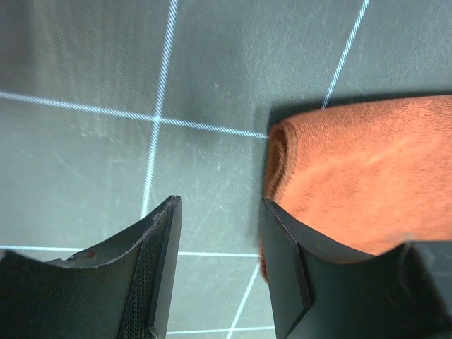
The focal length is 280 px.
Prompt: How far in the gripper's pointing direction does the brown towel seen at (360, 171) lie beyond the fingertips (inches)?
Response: 1.8

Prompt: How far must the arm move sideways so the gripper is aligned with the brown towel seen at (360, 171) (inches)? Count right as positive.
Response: +4.0

